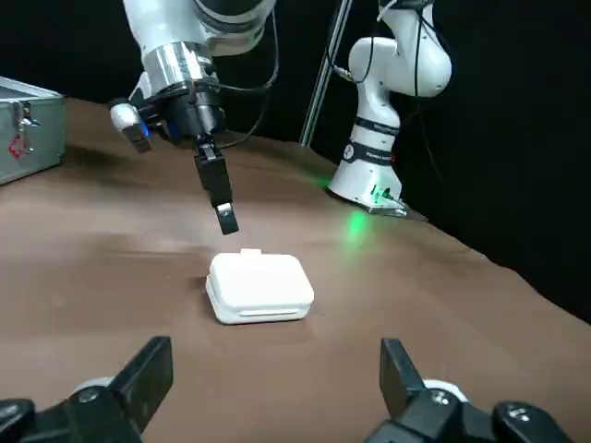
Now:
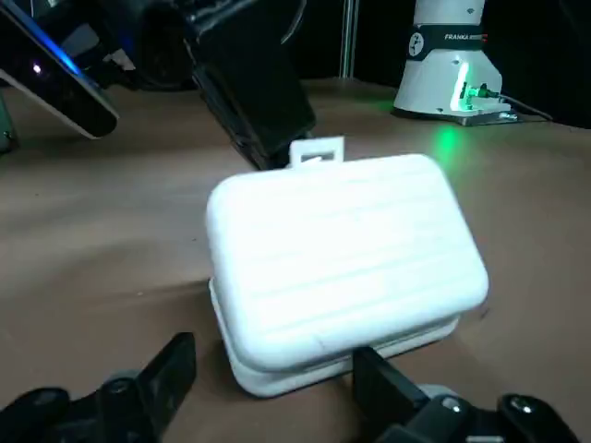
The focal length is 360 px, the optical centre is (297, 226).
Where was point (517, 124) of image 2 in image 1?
[404, 219]
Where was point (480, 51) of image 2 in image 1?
[389, 166]
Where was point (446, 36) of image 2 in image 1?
[367, 153]
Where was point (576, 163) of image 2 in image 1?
[418, 254]
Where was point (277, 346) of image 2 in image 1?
[236, 300]
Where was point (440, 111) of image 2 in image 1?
[356, 199]
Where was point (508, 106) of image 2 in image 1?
[403, 205]
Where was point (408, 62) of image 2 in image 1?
[342, 161]
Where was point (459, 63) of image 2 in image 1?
[373, 172]
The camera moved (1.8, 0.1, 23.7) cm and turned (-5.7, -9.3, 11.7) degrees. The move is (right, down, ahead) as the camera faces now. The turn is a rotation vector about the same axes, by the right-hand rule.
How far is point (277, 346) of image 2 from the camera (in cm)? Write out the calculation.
In image 1: (236, 300)
Lens distortion: small
Without the rotation = (236, 300) rotated by (5.7, 9.3, -11.7) degrees = (307, 267)
Parallax in y = 267 − 346 = -79 px
Pixels from centre = 267 − 226 = 41 px
Depth = (focal length × move down − pixels from centre × move ahead) / parallax = (360 × 0.1 − 41 × 23.7) / (-79) = (36 − 971.7) / (-79) = -935.7 / (-79) = 11.8 cm
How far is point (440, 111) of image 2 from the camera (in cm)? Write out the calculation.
In image 1: (356, 199)
Lens distortion: small
Without the rotation = (356, 199) rotated by (5.7, 9.3, -11.7) degrees = (408, 143)
Parallax in x = 408 − 440 = -32 px
Pixels from centre = 408 − 297 = 111 px
Depth = (focal length × move right − pixels from centre × move ahead) / parallax = (360 × 1.8 − 111 × 23.7) / (-32) = (648 − 2630.7) / (-32) = -1982.7 / (-32) = 62.0 cm
